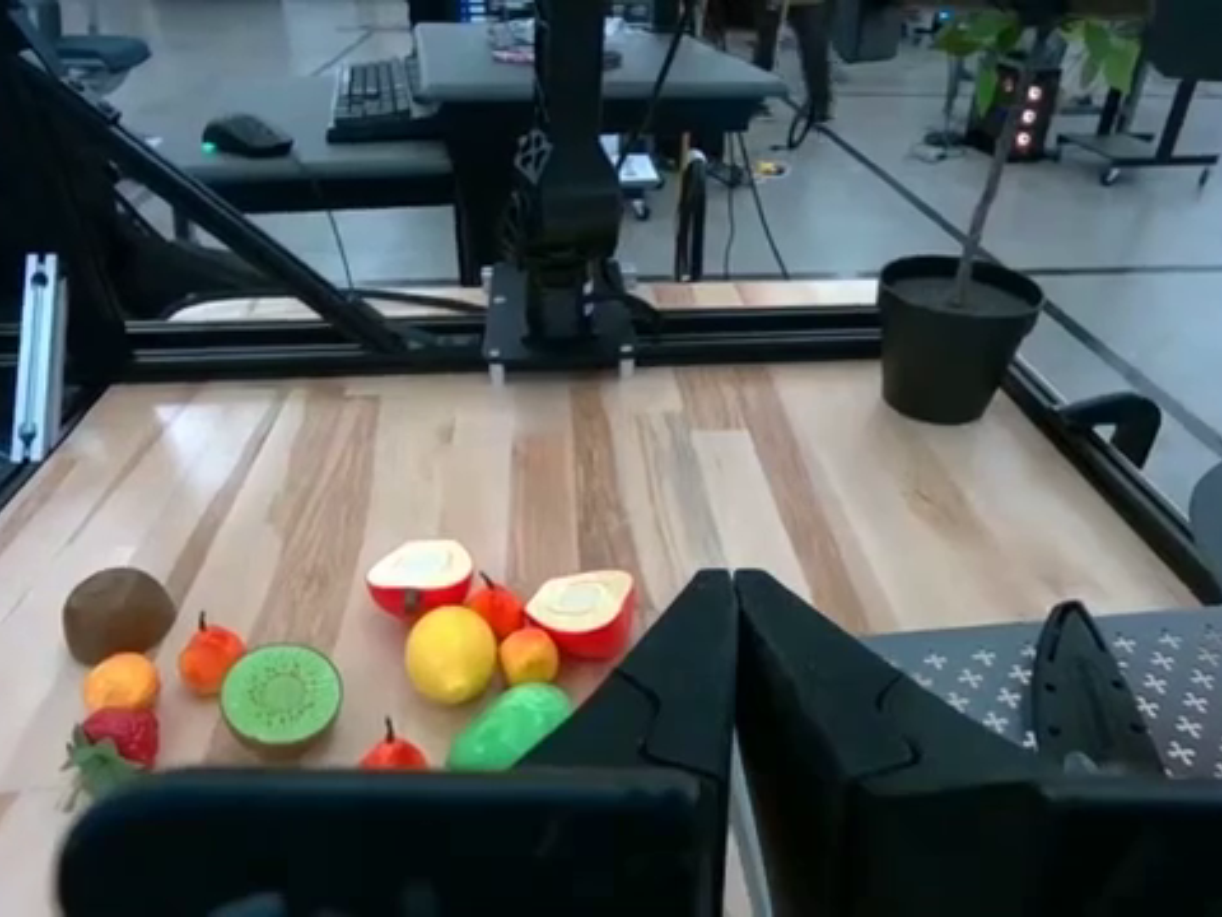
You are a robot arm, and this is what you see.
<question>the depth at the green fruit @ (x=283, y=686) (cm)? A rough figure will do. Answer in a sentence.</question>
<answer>Its depth is about 37 centimeters.</answer>
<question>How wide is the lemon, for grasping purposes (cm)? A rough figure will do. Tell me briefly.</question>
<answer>Just about 4 centimeters.</answer>
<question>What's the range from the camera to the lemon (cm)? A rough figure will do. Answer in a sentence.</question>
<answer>That's 39 centimeters.</answer>
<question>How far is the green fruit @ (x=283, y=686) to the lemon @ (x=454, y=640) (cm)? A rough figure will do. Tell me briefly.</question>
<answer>Roughly 8 centimeters.</answer>
